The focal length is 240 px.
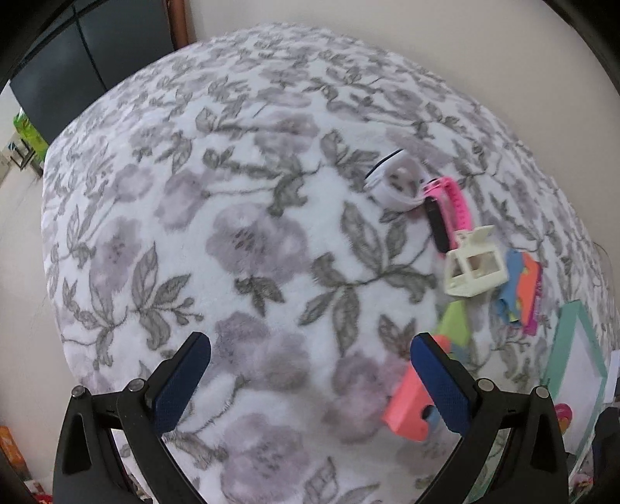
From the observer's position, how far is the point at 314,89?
0.786 feet

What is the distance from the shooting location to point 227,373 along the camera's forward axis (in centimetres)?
13.6

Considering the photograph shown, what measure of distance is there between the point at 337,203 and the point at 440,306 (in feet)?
0.368

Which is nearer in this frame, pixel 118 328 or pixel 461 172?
pixel 118 328

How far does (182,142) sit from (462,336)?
0.307 meters

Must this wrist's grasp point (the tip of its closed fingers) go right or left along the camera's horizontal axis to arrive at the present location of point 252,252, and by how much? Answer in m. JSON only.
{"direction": "left", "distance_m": 0.039}

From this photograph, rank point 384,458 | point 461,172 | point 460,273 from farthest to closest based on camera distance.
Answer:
point 461,172, point 460,273, point 384,458

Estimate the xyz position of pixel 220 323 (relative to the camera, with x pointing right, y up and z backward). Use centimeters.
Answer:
(-5.8, -3.7, -14.6)

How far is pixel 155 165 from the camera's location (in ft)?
0.619

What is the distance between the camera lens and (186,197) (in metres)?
0.176

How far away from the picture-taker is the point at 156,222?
168mm

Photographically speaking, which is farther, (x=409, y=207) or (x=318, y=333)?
(x=409, y=207)

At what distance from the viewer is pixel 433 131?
0.226 meters

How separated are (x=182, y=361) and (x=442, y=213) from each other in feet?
0.597

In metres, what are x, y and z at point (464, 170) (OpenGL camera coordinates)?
(0.170, 0.105, -0.204)

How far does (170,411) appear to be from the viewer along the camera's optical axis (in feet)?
0.208

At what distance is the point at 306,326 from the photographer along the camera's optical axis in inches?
5.87

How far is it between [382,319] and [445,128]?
0.260 meters

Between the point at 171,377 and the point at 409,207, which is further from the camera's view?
the point at 409,207

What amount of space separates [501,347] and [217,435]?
23.3 centimetres

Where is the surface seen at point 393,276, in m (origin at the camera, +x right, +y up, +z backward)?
(0.061, -0.007, -0.163)

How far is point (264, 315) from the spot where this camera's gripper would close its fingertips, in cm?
3.5

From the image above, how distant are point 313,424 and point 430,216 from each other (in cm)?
16.8

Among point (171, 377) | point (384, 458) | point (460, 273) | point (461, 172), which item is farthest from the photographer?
point (461, 172)

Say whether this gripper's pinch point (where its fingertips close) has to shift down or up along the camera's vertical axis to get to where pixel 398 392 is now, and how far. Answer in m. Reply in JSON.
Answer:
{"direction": "down", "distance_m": 0.044}

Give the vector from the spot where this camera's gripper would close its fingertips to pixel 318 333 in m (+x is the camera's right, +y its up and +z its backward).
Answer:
(0.006, -0.008, -0.017)

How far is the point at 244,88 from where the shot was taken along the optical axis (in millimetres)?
237
